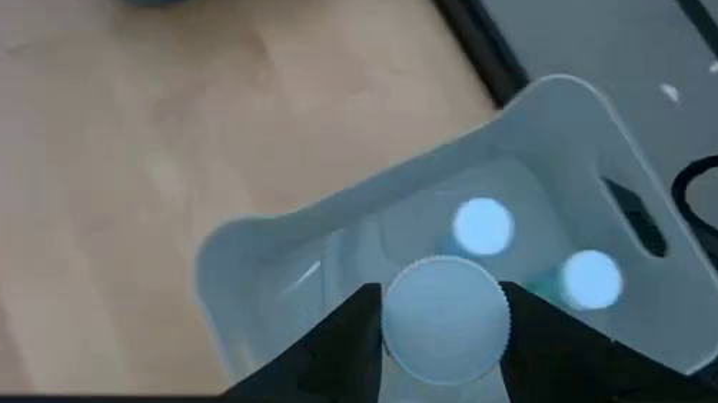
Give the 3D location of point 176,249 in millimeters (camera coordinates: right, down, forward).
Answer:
(-101, 27, 263)

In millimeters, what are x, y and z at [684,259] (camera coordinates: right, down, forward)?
(142, 25, 191)

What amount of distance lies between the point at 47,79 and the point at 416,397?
283 millimetres

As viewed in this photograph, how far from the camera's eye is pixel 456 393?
0.243m

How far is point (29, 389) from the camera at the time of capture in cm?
24.2

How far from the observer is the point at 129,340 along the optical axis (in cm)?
24.9

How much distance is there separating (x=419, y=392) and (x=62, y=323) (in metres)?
0.193

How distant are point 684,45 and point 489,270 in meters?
1.384

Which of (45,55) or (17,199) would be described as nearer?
(17,199)

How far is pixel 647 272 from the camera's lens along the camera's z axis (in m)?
0.212

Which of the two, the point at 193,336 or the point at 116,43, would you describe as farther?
the point at 116,43

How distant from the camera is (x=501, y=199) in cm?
27.0

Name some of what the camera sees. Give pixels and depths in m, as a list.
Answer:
- pale bin (289,270): 0.258 m
- white cap (392,325): 0.095 m
- medicine bottle (448,317): 0.094 m

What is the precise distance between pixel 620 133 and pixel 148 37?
0.899ft

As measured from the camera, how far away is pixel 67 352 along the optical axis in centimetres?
24.7

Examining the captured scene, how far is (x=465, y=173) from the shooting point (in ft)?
0.893

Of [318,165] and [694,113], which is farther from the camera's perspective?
[694,113]

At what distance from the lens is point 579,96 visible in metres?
0.208
